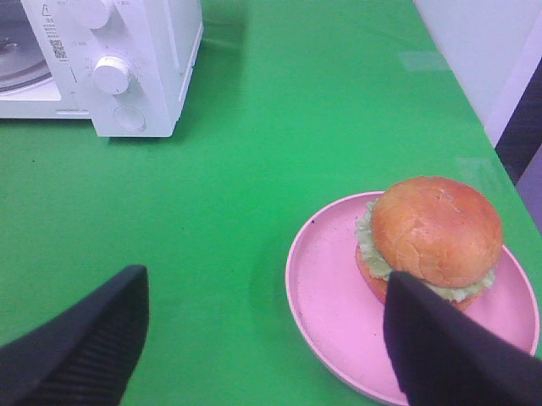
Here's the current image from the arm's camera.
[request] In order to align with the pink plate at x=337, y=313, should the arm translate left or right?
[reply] My answer: right.
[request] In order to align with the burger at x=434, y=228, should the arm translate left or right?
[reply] My answer: right.
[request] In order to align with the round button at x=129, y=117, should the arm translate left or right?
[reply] My answer: left.
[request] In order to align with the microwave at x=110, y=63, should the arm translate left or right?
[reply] My answer: left.
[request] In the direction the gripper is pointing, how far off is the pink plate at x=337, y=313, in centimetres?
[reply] 20.6 cm or so.
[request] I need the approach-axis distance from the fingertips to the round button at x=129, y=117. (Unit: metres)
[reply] Something like 0.394 m.
